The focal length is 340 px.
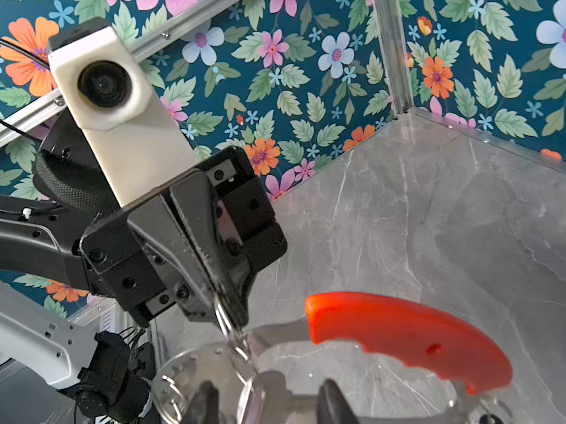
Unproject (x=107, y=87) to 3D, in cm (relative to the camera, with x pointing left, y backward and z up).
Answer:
(7.8, -14.3, 5.2)

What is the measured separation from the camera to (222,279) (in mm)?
123

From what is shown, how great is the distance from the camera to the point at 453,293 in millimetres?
477

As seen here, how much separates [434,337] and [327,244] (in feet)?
1.632

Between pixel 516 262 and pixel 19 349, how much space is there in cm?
63.5

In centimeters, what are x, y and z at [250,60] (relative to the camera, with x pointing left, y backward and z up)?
(6.7, -67.6, 29.2)

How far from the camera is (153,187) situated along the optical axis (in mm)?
193

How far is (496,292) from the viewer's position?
457mm

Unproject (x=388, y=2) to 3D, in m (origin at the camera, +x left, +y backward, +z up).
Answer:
(-0.220, -0.710, 0.414)

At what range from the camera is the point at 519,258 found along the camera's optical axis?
1.561ft

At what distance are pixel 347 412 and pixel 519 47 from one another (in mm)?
644

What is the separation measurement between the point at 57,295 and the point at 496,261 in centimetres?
85.3

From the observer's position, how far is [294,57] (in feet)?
2.333

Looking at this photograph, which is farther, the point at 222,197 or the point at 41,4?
the point at 41,4

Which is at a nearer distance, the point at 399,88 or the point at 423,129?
the point at 423,129

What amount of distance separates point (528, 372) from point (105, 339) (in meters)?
0.530

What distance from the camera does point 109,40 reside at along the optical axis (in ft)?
0.437

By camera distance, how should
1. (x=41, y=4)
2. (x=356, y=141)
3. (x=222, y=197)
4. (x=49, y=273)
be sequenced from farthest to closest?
1. (x=356, y=141)
2. (x=41, y=4)
3. (x=49, y=273)
4. (x=222, y=197)

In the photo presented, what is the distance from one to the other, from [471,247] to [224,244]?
0.450 meters

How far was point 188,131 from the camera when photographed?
694 mm

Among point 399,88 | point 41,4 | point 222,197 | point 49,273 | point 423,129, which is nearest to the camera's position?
point 222,197

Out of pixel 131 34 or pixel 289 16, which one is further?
pixel 289 16

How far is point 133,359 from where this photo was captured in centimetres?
58.7
